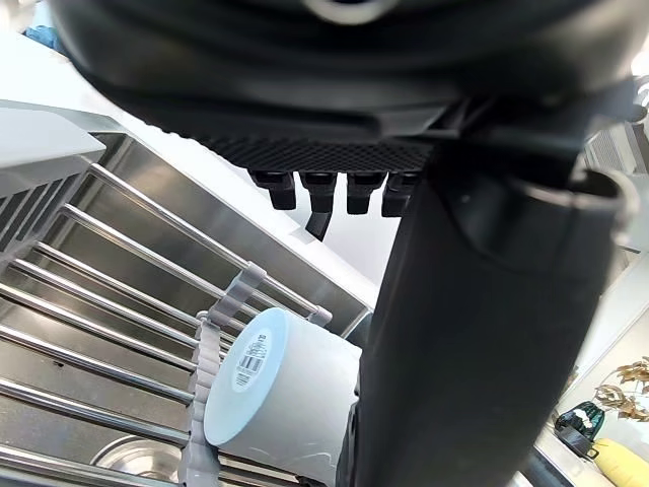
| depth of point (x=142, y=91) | 4.7 cm |
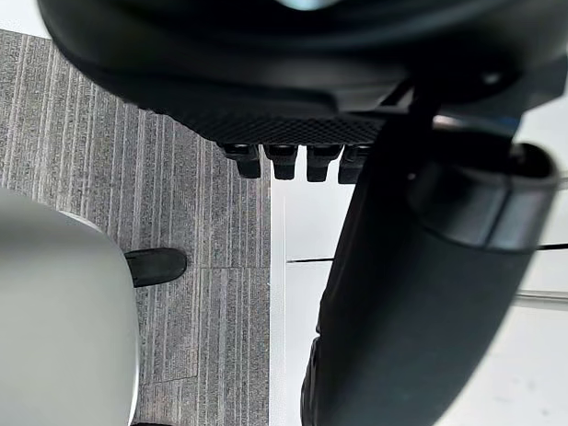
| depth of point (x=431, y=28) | 3.9 cm |
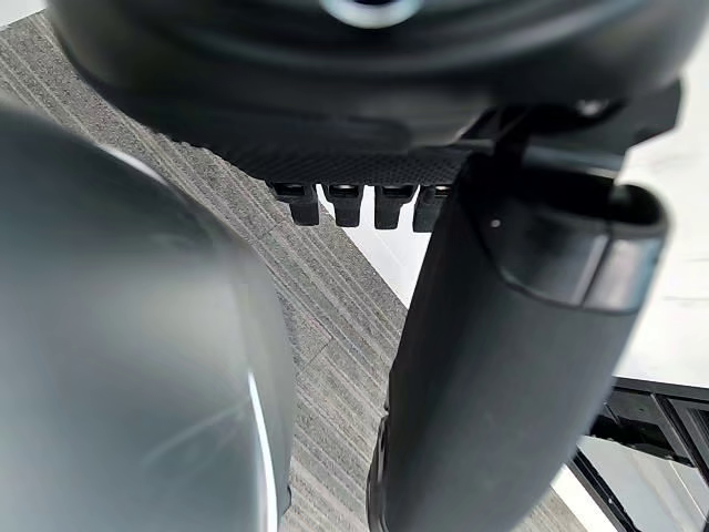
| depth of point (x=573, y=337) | 4.4 cm |
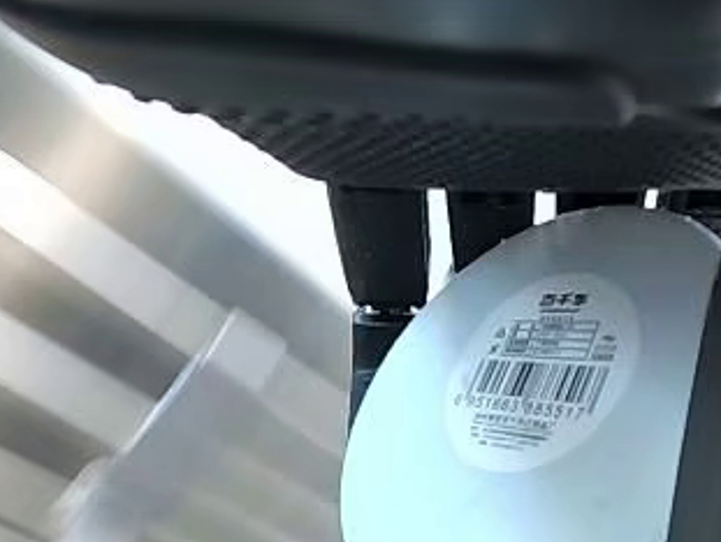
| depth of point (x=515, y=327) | 10.0 cm |
